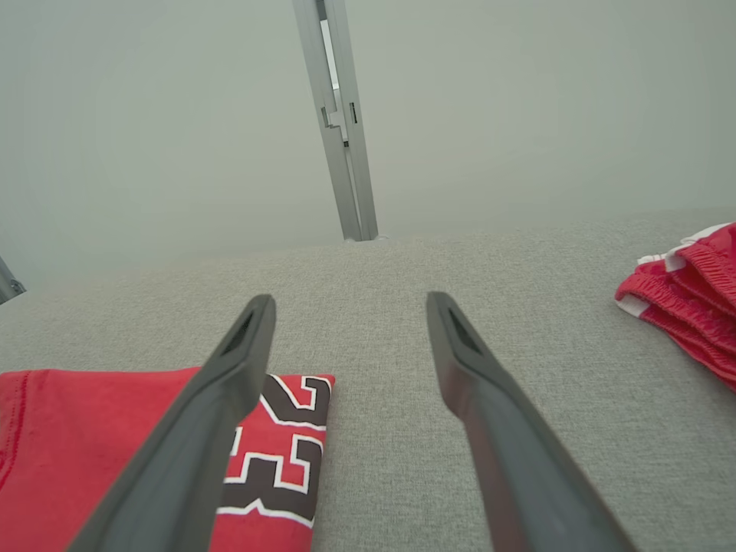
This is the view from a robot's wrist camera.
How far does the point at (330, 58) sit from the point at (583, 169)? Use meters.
0.476
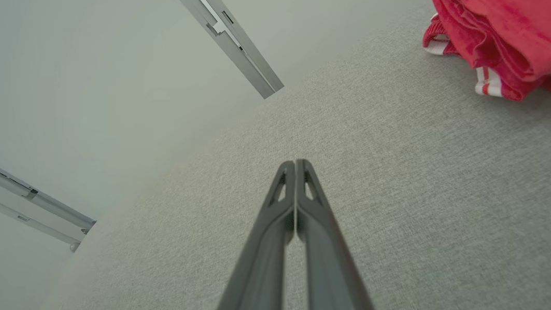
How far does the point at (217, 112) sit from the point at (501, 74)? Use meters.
0.740
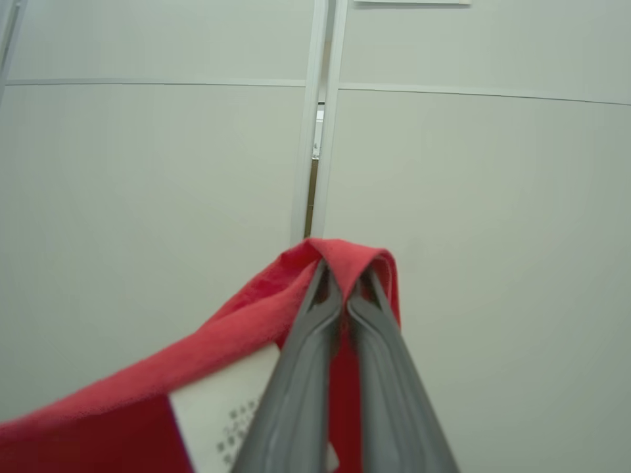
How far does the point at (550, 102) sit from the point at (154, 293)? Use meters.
1.112
